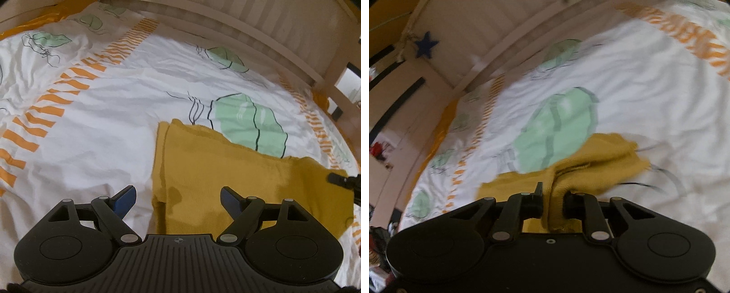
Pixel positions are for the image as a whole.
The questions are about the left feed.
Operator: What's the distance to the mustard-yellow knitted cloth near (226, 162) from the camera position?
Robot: It's about 24.9 centimeters away.
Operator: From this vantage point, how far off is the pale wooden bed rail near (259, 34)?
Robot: It's roughly 74.7 centimeters from the lens.
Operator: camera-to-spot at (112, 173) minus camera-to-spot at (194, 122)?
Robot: Something like -11.6 centimeters.
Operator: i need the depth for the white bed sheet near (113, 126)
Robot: I'd estimate 22.9 centimeters.
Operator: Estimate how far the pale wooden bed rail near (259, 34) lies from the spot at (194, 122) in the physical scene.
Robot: Somewhere around 92.2 centimeters.
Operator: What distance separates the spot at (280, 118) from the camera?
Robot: It's about 42.4 centimeters away.
